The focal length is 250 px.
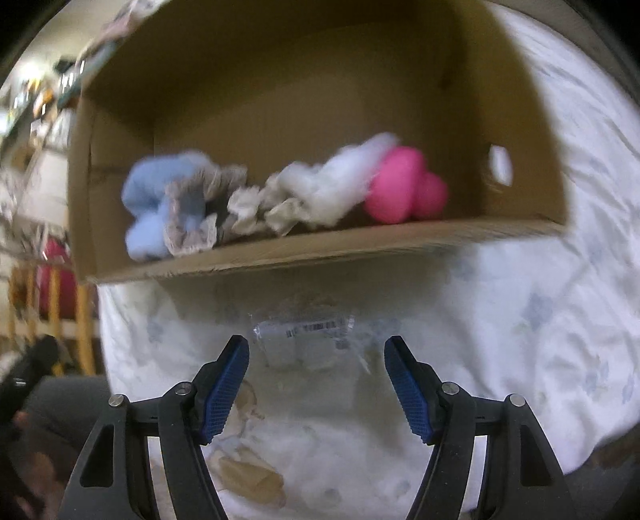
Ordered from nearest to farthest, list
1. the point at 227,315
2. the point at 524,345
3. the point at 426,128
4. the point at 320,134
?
1. the point at 524,345
2. the point at 426,128
3. the point at 320,134
4. the point at 227,315

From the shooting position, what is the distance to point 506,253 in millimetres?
118

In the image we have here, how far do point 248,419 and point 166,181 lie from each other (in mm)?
181

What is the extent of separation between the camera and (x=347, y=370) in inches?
5.50

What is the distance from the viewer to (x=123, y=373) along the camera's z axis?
0.692 ft

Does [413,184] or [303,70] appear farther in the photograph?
[303,70]

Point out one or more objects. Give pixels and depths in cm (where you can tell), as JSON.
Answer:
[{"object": "open cardboard box", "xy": [320, 248], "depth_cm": 7.2}, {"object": "clear plastic packet", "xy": [304, 340]}]

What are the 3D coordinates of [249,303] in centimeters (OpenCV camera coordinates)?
(-4.9, 1.8, 16.8)

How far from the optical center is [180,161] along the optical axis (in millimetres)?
143

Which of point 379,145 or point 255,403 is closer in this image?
point 379,145

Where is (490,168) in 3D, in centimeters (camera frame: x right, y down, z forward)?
(8.5, -5.4, 9.1)

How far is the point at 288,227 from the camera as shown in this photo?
0.140m

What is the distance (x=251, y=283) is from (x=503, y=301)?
166 millimetres

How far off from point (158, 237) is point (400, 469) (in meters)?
0.213

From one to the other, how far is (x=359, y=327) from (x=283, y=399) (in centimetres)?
7.0

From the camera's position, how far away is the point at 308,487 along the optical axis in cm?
13.0

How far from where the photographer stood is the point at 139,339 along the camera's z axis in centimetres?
20.4

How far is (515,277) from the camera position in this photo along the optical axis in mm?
114
